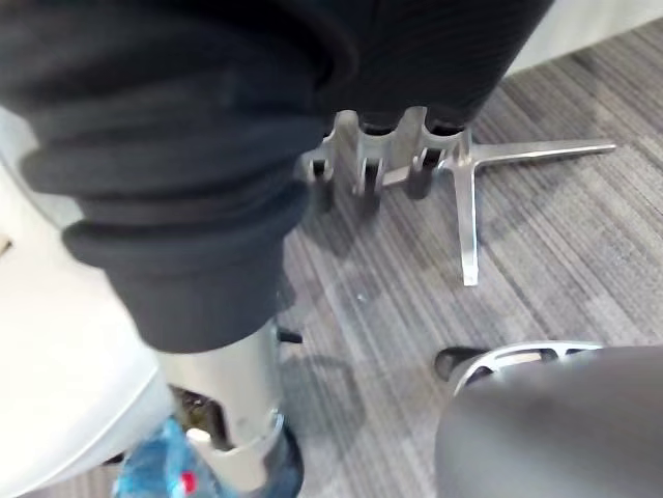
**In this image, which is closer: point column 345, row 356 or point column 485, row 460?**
point column 485, row 460

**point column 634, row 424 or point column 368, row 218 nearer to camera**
point column 634, row 424

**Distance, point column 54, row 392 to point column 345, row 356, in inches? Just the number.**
17.8

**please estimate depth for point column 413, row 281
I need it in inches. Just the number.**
24.5

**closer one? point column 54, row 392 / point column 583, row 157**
point column 54, row 392

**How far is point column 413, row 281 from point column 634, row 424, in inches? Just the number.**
18.9

